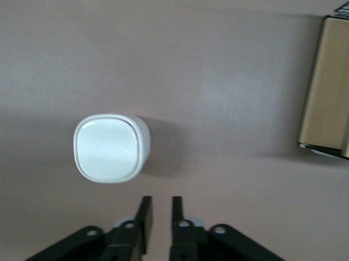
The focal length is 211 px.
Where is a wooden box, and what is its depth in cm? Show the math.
Location: (327, 88)
Endpoints: (323, 21), (323, 154)
Size in pixels = 154 − 21 = 133 px
Actual size ≈ 30.3 cm
Distance = focal length × actual size ÷ size in pixels = 211 × 30.3 ÷ 133 = 48.1 cm
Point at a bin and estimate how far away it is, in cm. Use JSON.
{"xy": [110, 147], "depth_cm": 39.4}
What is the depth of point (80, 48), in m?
0.496
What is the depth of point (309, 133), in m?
0.488
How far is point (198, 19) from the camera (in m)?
0.480
